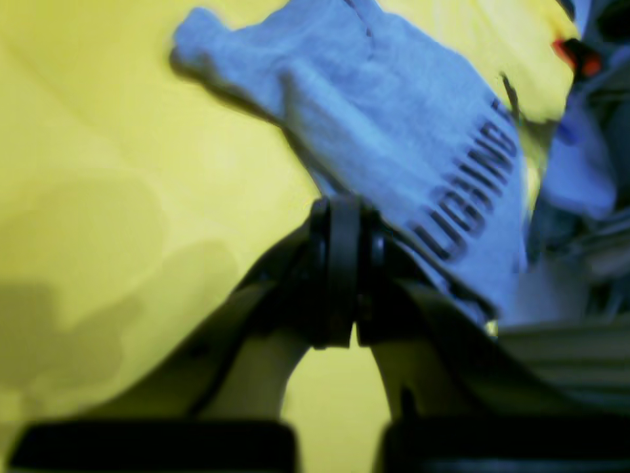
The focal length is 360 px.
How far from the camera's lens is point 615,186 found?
1183mm

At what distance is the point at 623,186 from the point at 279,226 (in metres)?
1.45

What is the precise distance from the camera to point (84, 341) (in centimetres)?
16.2

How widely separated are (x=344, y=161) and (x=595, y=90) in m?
1.62

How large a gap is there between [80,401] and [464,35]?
0.50 metres

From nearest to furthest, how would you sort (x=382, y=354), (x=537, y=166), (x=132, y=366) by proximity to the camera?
(x=382, y=354) → (x=132, y=366) → (x=537, y=166)

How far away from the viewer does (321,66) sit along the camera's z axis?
243mm

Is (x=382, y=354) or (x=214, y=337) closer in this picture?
(x=214, y=337)

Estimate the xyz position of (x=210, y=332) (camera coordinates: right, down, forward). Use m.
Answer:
(-0.020, 0.018, 0.069)

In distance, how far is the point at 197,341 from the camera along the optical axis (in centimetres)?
6.7

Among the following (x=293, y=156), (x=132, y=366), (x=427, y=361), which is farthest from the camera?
(x=293, y=156)

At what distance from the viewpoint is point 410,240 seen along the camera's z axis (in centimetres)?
21.8

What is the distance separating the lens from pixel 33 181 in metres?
0.17

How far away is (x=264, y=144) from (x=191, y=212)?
0.211 ft

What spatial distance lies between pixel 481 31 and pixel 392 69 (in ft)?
0.91

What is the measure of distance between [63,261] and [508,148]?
0.956 feet

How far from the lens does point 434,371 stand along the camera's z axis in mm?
64

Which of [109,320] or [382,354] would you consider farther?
[109,320]

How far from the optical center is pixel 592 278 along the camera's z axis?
55.58 inches

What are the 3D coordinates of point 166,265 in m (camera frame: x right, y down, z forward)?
(-0.075, 0.015, 0.185)

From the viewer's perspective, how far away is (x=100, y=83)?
0.642ft

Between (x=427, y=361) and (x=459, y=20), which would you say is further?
(x=459, y=20)

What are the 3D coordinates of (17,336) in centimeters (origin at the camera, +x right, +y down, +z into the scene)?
(-12.3, 4.1, 15.4)
